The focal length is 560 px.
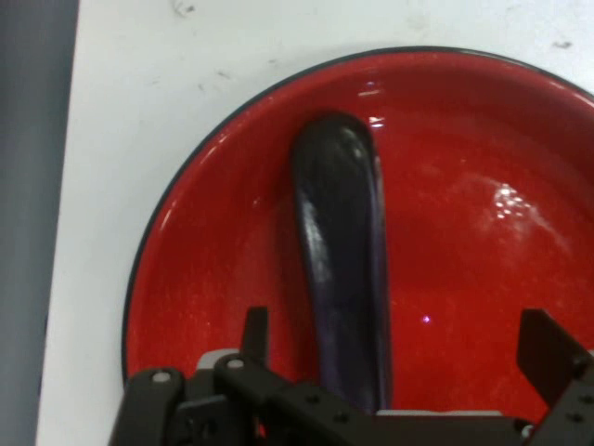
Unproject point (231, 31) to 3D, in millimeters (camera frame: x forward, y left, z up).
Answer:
(290, 34, 98)

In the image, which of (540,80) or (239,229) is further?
(239,229)

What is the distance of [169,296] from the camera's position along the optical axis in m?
0.25

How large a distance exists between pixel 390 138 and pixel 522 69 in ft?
0.21

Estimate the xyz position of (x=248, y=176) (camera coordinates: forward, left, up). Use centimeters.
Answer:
(26.2, 2.3, 2.2)

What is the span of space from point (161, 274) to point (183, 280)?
1.2 cm

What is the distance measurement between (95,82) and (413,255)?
0.608ft

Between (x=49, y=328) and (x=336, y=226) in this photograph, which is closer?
(x=336, y=226)

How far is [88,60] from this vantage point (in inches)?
11.71

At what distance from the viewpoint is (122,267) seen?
0.28 meters

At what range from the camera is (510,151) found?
256mm

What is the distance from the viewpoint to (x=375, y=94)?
249 millimetres

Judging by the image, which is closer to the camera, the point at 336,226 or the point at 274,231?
the point at 336,226

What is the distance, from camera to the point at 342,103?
0.25 m

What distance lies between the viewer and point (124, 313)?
24.0 centimetres

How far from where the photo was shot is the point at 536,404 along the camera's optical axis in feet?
0.80

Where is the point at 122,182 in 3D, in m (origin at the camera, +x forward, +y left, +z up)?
(0.286, 0.088, 0.020)

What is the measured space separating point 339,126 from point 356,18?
8.1 centimetres

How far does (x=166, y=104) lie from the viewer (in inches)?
11.34

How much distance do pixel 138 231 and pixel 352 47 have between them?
0.14 metres

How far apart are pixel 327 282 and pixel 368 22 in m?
0.14
